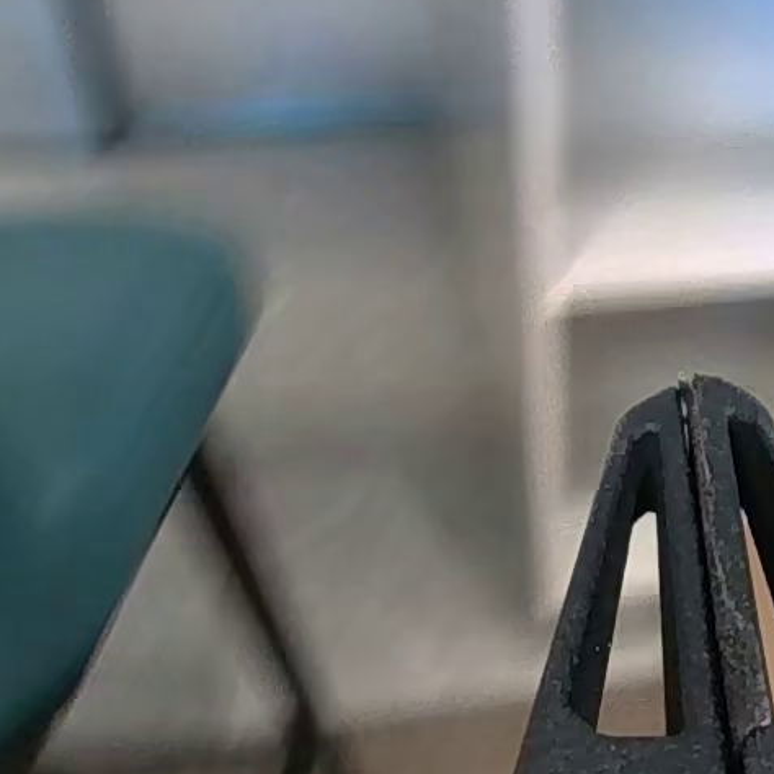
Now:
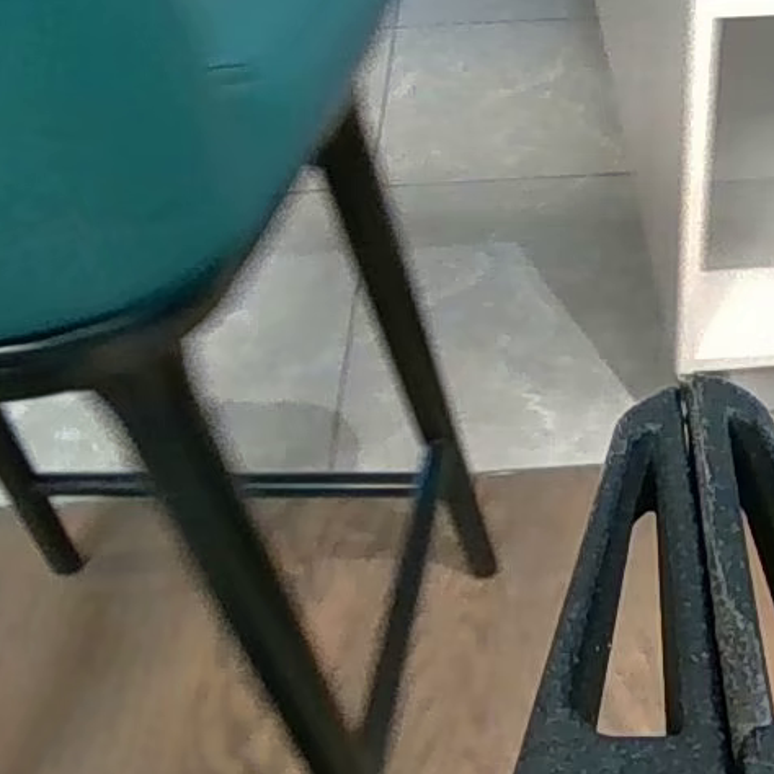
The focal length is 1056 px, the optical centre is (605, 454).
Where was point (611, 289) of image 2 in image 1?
[481, 514]
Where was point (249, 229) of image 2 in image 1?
[84, 654]
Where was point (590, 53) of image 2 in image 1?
[457, 267]
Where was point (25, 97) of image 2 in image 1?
out of view
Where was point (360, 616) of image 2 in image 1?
out of view
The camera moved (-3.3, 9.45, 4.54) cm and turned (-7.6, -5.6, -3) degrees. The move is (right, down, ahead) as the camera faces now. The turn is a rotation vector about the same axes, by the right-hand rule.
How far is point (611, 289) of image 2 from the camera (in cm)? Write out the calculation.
Match in image 1: (481, 514)
Lens distortion: small
With the camera's turn undone = (481, 514) rotated by (7.6, 5.6, 3) degrees = (585, 370)
Parallax in y = 370 − 289 = 81 px
Pixels from centre = 370 − 454 = -84 px
Depth = (focal length × move down − pixels from centre × move ahead) ÷ parallax = (1056 × 9.45 − (-84) × 4.54) ÷ 81 = (9979.2 − (-381.36)) ÷ 81 = 10360.56 ÷ 81 = 127.9 cm
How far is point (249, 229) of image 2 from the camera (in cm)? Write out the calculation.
Match in image 1: (84, 654)
Lens distortion: small
With the camera's turn undone = (84, 654) rotated by (7.6, 5.6, 3) degrees = (208, 483)
Parallax in y = 483 − 229 = 254 px
Pixels from centre = 483 − 454 = 29 px
Depth = (focal length × move down − pixels from centre × move ahead) ÷ parallax = (1056 × 9.45 − 29 × 4.54) ÷ 254 = (9979.2 − 131.66) ÷ 254 = 9847.54 ÷ 254 = 38.8 cm
